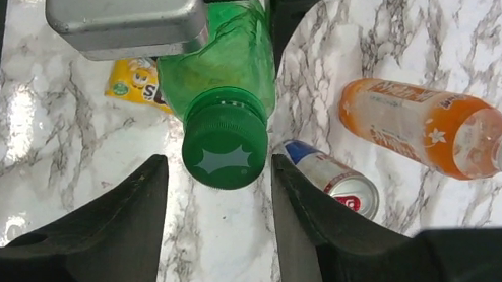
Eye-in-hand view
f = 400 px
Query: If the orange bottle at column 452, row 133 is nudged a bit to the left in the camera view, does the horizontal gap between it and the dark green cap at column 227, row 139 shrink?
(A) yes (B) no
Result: A
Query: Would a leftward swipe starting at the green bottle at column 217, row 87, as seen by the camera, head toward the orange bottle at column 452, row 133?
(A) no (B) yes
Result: A
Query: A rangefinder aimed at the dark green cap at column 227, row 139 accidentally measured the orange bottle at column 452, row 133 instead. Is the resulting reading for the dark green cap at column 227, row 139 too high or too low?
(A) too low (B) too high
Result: B
